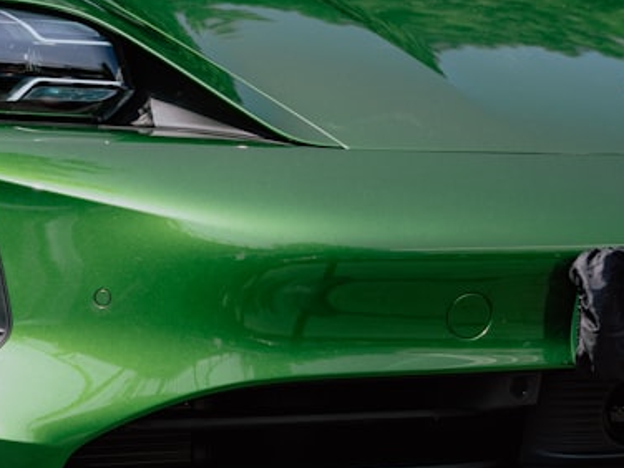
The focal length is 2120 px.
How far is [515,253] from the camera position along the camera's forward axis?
274 cm

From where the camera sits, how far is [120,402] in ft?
8.56

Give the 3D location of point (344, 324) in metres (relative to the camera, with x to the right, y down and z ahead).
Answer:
(0.04, 0.11, 2.67)

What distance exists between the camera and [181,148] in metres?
2.74

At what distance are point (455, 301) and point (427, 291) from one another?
42 millimetres

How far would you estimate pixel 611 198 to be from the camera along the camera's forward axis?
286 centimetres

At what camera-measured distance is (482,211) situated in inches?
109

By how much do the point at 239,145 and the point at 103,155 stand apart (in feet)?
0.62

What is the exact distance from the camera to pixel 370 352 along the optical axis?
2.67 m

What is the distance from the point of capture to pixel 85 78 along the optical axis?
2858mm

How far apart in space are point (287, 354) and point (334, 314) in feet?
0.26

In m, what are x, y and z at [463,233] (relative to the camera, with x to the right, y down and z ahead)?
(0.19, 0.00, 2.73)

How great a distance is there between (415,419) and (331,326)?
0.26 m

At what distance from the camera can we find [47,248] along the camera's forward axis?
104 inches

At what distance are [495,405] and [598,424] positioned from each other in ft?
0.56

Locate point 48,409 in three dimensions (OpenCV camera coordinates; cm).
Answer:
(-32, 21, 260)

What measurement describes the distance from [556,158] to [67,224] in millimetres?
706

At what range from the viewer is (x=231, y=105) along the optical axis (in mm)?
2847
